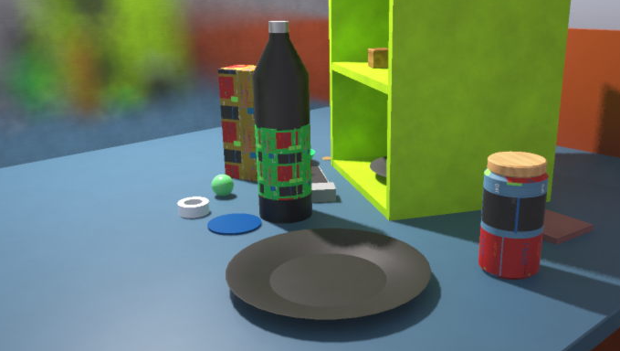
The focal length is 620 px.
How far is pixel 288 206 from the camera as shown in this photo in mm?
978

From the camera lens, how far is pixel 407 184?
3.204 ft

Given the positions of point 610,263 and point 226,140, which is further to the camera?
point 226,140

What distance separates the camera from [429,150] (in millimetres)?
969

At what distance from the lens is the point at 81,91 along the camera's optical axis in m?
1.413

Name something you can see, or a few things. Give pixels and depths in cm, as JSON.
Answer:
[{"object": "bottle", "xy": [282, 130], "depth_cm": 94.1}, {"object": "plate", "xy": [328, 273], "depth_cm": 80.3}, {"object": "block", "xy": [323, 192], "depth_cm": 107.5}, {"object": "cube", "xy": [378, 58], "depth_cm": 111.4}]

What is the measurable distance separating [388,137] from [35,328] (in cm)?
55.4

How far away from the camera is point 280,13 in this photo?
5.657 feet

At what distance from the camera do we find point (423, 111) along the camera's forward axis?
948 mm

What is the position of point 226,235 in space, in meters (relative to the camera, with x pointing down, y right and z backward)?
(0.092, -0.127, -0.946)

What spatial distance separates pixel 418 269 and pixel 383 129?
554 mm

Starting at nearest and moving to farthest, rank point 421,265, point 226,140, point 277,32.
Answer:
point 421,265
point 277,32
point 226,140

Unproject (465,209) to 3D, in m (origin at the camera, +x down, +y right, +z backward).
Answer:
(0.057, 0.258, -1.016)

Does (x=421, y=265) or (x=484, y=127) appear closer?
(x=421, y=265)

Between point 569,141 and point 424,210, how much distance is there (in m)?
0.569

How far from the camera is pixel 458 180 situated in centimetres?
99.8

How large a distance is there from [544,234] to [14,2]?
1.122 meters

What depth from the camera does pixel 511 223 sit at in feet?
2.474
